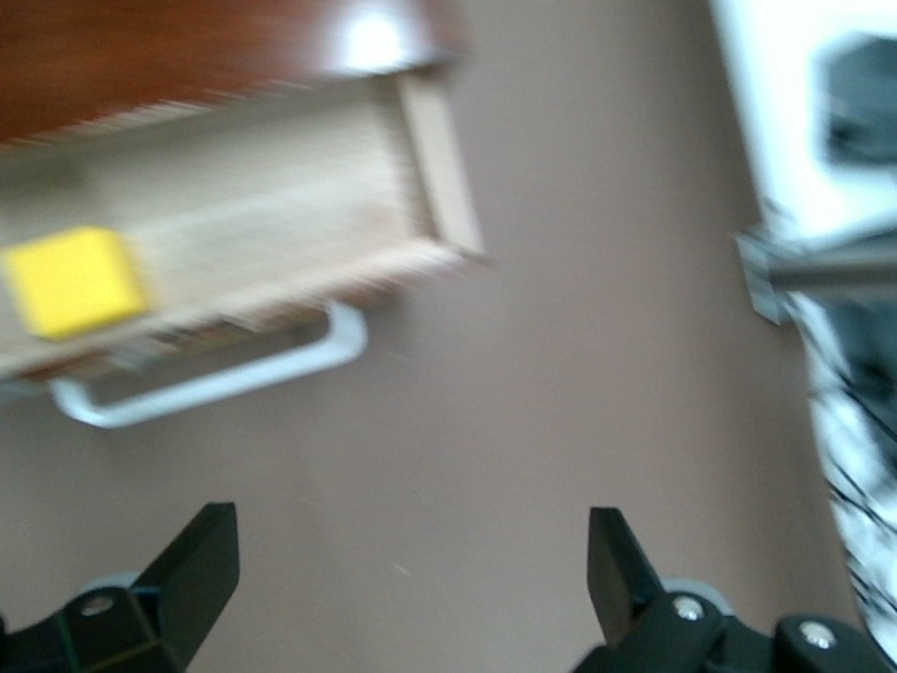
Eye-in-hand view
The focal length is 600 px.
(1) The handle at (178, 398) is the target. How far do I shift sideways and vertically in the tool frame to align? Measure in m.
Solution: The alignment correction needed for the handle at (178, 398) in the tool frame is 0.211 meters to the left and 0.052 meters down.
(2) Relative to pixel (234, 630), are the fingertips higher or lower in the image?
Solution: The fingertips are higher in the image.
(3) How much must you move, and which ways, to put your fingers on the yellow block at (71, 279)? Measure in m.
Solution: For the tool tip to get to the yellow block at (71, 279), move it 0.194 meters to the left, 0.055 meters up and 0.161 meters forward.
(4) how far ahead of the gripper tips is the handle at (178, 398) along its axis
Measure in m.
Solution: Along the gripper's pointing direction, the handle at (178, 398) lies ahead of the fingertips by 0.313 meters.
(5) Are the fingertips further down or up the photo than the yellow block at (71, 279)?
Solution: The fingertips are further down in the photo.
